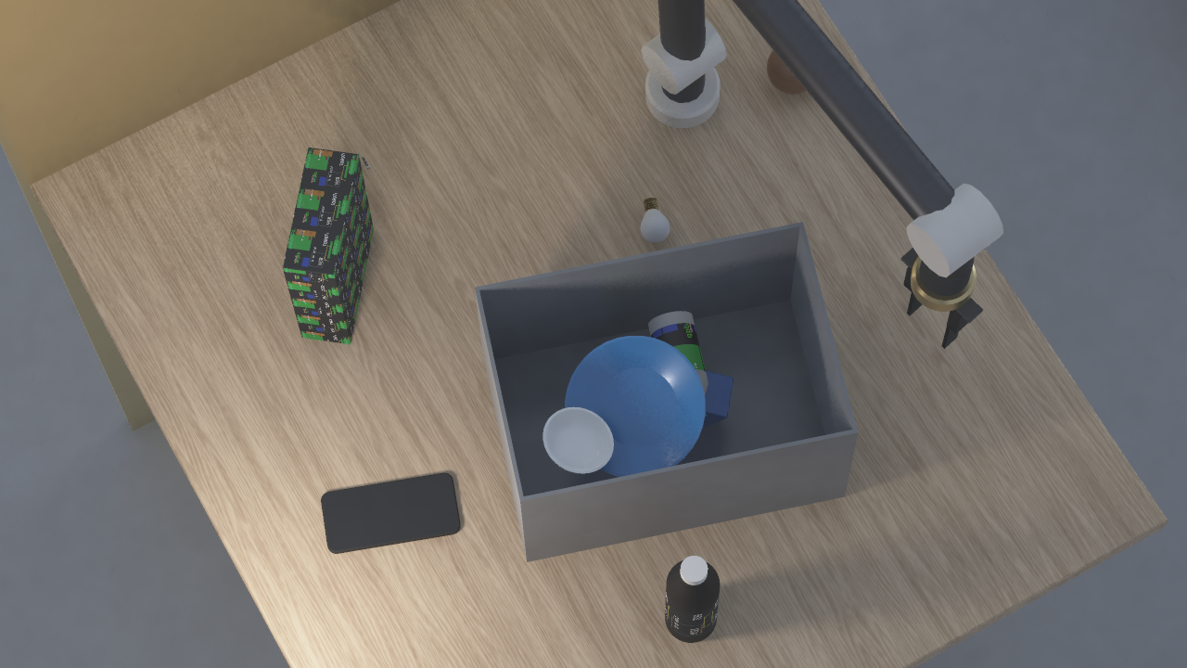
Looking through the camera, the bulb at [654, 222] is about 3.53 m away.
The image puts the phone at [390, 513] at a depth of 3.42 m.
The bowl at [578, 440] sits 3.30 m from the camera.
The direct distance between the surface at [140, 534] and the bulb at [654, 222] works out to 1.18 m.
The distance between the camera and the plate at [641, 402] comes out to 3.32 m.
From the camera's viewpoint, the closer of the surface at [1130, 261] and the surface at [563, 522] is the surface at [563, 522].
